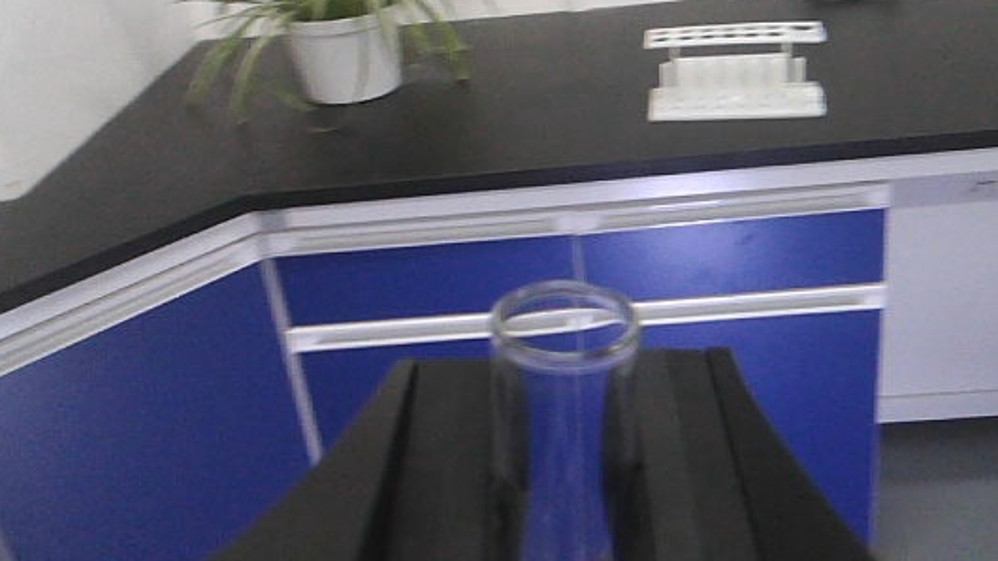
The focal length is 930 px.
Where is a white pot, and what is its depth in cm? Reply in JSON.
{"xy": [345, 59], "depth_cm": 131.3}
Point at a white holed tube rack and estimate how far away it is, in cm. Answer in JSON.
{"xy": [722, 87], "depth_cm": 120.5}
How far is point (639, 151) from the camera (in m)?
1.106
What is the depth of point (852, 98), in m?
1.203
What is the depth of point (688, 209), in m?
1.142
